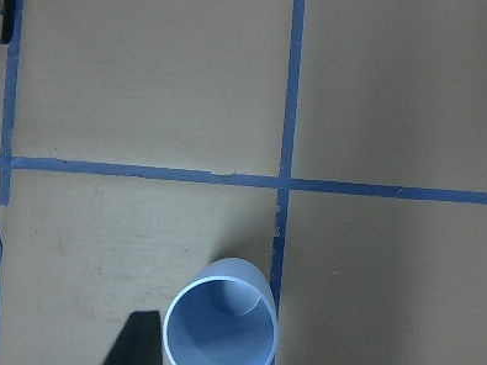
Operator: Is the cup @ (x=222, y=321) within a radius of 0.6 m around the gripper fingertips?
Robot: yes
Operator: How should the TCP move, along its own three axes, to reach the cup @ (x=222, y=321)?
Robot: left by 0.067 m, down by 0.146 m, forward by 0.310 m
